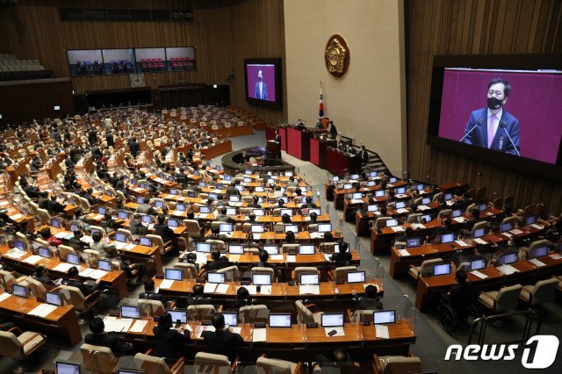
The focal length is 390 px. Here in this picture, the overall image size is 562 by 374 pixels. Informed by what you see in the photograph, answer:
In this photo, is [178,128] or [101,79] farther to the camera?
[101,79]

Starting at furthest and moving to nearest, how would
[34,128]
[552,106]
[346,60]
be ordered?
[34,128]
[346,60]
[552,106]

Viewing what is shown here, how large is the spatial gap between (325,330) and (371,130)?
1438 cm

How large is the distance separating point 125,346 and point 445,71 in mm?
13824

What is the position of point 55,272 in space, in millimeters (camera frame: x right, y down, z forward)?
(-4999, 1900, 8672)

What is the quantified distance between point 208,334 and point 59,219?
735 centimetres

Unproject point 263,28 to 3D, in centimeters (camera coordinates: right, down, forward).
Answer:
(-128, -1185, 2922)

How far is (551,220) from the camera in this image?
417 inches

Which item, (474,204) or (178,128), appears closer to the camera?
(474,204)

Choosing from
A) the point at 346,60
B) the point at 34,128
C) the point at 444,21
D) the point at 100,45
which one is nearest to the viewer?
the point at 444,21

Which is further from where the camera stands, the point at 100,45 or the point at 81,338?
the point at 100,45

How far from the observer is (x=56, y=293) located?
7.33 metres

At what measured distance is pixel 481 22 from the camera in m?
13.1

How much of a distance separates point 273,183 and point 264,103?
50.9ft

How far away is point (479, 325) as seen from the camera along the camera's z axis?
773 cm

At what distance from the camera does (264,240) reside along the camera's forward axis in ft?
33.0

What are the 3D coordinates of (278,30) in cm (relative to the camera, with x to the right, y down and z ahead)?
(-15, -1099, 2739)

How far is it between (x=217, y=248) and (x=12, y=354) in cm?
432

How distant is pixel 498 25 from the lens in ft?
41.0

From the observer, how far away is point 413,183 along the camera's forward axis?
15398mm

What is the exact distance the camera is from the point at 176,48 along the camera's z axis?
34.8 meters

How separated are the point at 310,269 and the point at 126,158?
14.9m

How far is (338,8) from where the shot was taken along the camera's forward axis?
20.1 meters
